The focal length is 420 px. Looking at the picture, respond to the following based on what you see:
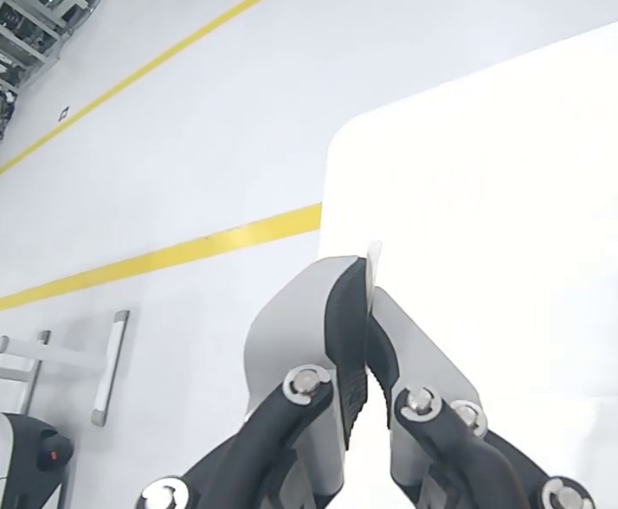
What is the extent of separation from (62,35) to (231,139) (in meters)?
3.516

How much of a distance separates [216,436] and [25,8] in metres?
4.508

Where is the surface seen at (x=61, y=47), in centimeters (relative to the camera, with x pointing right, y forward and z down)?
(-235.6, 433.0, -196.5)

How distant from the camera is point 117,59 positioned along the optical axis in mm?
3204

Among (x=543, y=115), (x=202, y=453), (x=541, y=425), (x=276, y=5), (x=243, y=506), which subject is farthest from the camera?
(x=276, y=5)

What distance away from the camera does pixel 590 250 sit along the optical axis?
0.330 m

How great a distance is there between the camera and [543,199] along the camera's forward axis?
1.224 ft

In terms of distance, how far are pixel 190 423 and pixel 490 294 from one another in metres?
1.284

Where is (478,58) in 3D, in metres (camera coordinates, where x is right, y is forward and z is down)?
(0.528, 1.281, -0.620)

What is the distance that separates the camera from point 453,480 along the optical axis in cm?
7.0

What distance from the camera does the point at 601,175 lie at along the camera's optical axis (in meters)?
0.348

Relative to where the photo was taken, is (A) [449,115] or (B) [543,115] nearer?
(B) [543,115]

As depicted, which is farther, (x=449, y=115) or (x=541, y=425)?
(x=449, y=115)

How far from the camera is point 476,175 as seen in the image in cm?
42.8

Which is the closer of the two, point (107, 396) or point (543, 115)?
point (543, 115)

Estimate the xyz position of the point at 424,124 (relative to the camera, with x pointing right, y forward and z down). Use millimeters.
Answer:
(139, 497, -156)

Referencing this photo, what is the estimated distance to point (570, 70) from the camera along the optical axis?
405 millimetres

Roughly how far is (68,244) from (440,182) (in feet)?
8.236

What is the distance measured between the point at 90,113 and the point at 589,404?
3.453m

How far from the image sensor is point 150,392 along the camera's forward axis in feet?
5.173

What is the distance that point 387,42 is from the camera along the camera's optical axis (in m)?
1.560

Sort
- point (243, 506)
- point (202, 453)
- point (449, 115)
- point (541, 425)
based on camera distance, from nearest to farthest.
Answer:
point (243, 506) → point (541, 425) → point (449, 115) → point (202, 453)

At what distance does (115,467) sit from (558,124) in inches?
68.64
